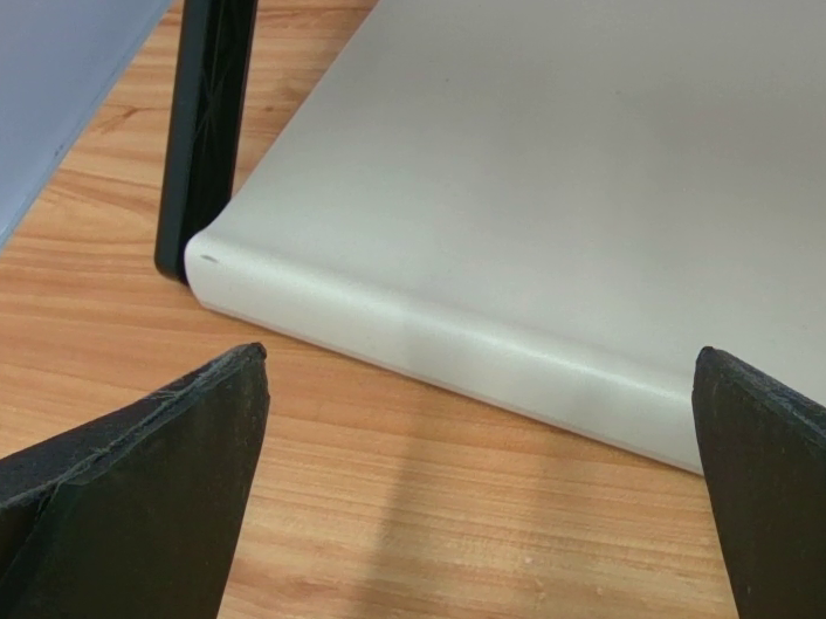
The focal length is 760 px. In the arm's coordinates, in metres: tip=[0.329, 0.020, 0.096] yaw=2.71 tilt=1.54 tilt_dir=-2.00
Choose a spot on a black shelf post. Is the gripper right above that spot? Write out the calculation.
Black shelf post: pixel (214, 57)
Where the gripper would land: (517, 530)
Gap right in the picture: about -0.087 m
Gap up in the picture: about 0.124 m
Picture right, in the arm's axes = (cos(yaw), sin(yaw)) = (cos(2.71), sin(2.71)) = (-0.908, 0.418)
Picture up, in the arm's axes = (-sin(yaw), cos(yaw)) = (-0.418, -0.908)
Move = gap right * picture right + gap up * picture up = -0.087 * (-0.908, 0.418) + 0.124 * (-0.418, -0.908) = (0.027, -0.149) m
Goal = tip + move = (0.329, 0.020) + (0.027, -0.149) = (0.356, -0.129) m
Length of the move = sqrt(0.027^2 + (-0.149)^2) = 0.151 m
Lined up (within 0.02 m)? 0.151 >= 0.02, so no
